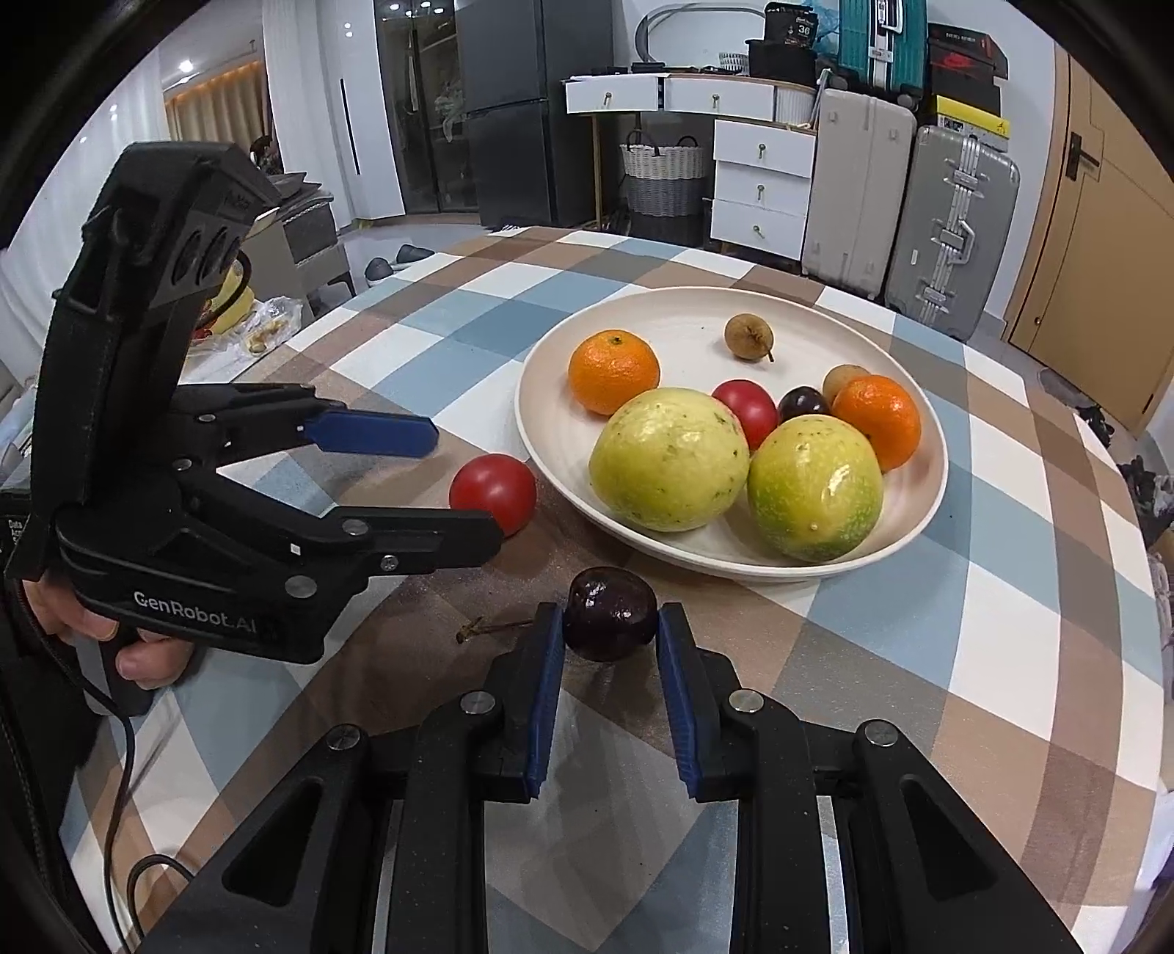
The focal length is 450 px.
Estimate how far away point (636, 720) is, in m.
0.140
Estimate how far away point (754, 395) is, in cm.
19.4
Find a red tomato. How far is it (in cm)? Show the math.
Position in the image: (494, 490)
Edges: (460, 469), (533, 513)
Size in pixels = √((533 − 460)² + (513 − 469)²) = 85 px
Physical size ≈ 3.4 cm
Distance = focal length × physical size ÷ size in pixels = 450 × 3.4 ÷ 85 = 18.0 cm
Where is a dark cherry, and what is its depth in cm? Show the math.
Position in the image: (611, 613)
Edges: (610, 566), (610, 662)
Size in pixels = 662 − 566 = 96 px
Physical size ≈ 2.8 cm
Distance = focal length × physical size ÷ size in pixels = 450 × 2.8 ÷ 96 = 13.1 cm
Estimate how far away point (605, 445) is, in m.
0.159
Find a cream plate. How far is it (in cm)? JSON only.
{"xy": [558, 441], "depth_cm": 21.1}
